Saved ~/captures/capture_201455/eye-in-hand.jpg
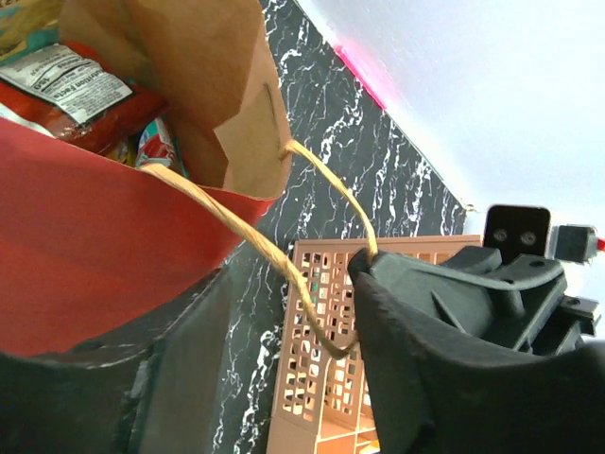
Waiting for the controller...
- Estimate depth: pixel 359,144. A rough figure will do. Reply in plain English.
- It's 0.69 m away.
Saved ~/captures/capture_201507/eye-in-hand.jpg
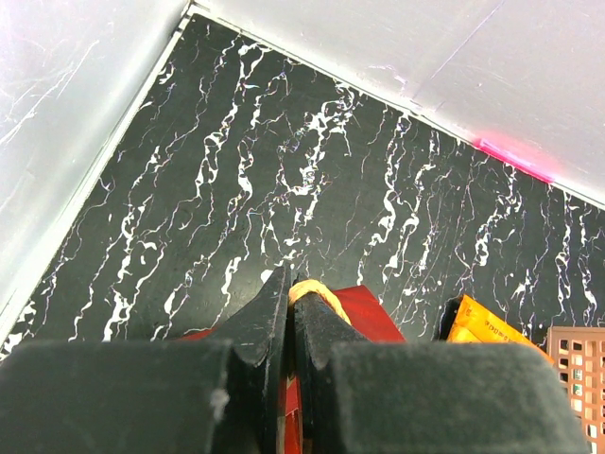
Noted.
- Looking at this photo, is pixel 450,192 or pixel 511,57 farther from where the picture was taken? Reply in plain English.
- Pixel 450,192, I'd say.
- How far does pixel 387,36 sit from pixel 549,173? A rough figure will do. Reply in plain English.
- My estimate is 0.39 m.
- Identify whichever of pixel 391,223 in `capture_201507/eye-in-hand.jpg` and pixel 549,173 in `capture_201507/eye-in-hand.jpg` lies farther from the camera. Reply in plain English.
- Pixel 549,173 in `capture_201507/eye-in-hand.jpg` is further away.
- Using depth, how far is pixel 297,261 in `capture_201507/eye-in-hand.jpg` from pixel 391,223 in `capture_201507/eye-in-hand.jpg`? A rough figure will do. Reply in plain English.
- Looks like 0.16 m.
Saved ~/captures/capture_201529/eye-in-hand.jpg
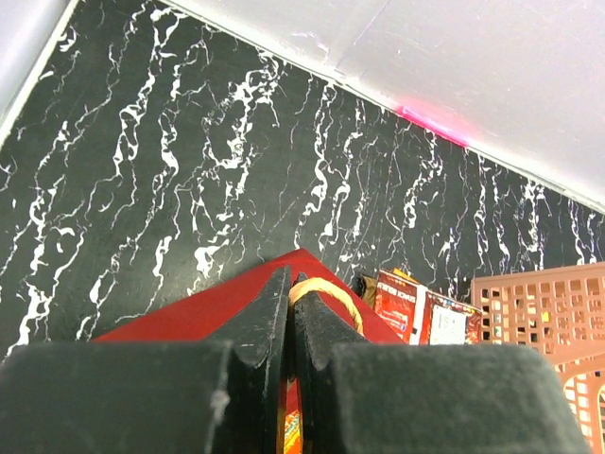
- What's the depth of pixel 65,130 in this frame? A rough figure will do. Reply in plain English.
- Looks like 0.45 m.
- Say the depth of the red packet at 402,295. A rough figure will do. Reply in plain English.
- Depth: 0.52 m.
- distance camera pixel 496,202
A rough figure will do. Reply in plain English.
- Estimated at 0.71 m.
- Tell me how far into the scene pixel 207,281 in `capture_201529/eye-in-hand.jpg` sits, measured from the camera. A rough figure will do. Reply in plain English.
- 0.47 m from the camera.
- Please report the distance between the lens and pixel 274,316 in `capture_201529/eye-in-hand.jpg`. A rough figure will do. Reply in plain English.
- The camera is 0.09 m from pixel 274,316 in `capture_201529/eye-in-hand.jpg`.
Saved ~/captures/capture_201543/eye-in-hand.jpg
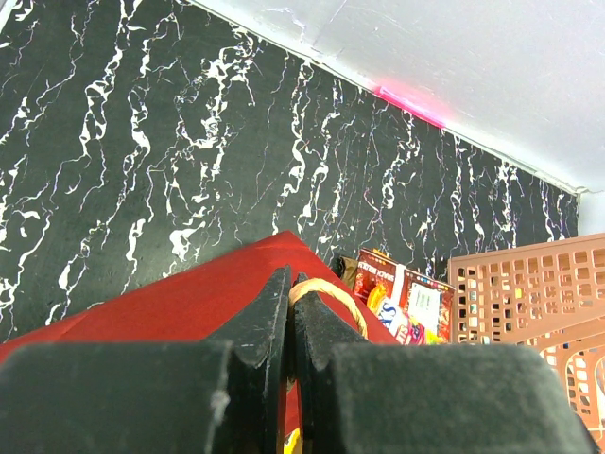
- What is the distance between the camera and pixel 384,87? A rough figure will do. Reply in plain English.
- Approximately 0.66 m.
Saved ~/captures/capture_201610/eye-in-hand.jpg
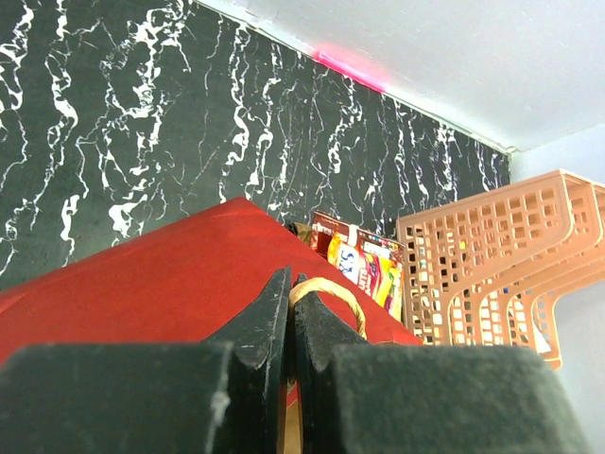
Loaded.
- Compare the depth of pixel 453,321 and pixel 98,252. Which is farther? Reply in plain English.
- Pixel 453,321, it's more distant.
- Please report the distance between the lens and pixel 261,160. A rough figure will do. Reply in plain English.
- I'd say 0.55 m.
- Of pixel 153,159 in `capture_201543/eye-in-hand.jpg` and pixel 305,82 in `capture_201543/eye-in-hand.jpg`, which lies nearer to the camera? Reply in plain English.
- Pixel 153,159 in `capture_201543/eye-in-hand.jpg` is the nearer one.
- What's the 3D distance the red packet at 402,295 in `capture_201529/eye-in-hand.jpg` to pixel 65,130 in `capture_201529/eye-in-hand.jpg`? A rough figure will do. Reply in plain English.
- I get 0.49 m.
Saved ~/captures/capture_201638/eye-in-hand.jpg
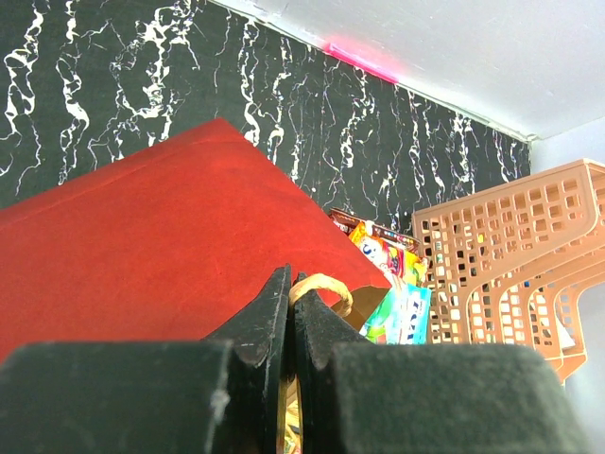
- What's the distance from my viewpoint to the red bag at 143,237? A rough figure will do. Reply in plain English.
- 0.26 m, roughly.
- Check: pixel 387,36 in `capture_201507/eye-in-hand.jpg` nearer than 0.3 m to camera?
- No
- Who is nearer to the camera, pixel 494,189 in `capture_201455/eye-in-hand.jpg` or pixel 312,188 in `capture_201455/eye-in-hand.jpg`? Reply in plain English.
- Pixel 312,188 in `capture_201455/eye-in-hand.jpg` is closest.
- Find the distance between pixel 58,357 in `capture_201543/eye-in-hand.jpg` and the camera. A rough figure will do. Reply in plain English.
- The depth is 0.03 m.
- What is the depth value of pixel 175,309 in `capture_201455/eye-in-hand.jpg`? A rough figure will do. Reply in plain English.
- Somewhere near 0.10 m.
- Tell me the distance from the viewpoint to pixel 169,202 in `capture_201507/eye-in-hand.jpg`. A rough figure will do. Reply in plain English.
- Close to 0.49 m.
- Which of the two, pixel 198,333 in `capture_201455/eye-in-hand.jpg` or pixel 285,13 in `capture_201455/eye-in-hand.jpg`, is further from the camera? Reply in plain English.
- pixel 285,13 in `capture_201455/eye-in-hand.jpg`
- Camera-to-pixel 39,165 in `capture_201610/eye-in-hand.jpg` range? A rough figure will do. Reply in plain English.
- Depth: 0.40 m.
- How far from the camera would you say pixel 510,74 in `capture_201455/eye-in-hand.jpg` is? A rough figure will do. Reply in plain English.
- About 0.62 m.
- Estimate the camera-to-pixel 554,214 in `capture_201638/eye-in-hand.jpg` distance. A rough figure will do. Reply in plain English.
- Depth: 0.45 m.
